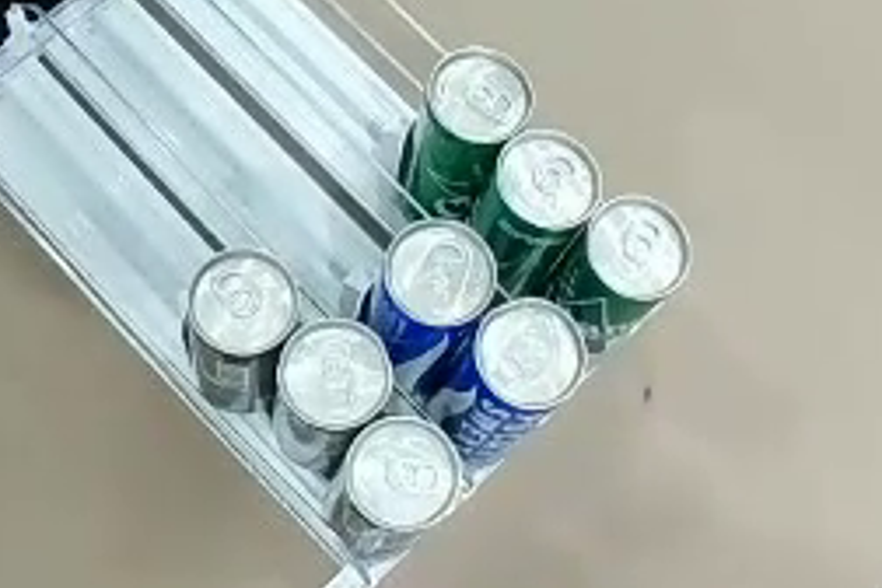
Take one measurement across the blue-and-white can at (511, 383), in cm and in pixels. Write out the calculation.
Actual size: about 4.5 cm
Endpoints: (473, 346), (545, 417)
Apparent size = sqrt((545 - 473)^2 + (417 - 346)^2) = 101 px
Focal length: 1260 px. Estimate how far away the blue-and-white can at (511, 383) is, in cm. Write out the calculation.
Distance = focal length * actual size / apparent size = 1260 * 4.5 / 101 = 56.1 cm
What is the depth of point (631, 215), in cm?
58.1
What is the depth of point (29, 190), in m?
0.71
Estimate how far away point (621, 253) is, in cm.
57.4
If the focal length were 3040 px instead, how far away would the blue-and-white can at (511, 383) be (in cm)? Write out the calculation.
Distance = focal length * actual size / apparent size = 3040 * 4.5 / 101 = 135.4 cm
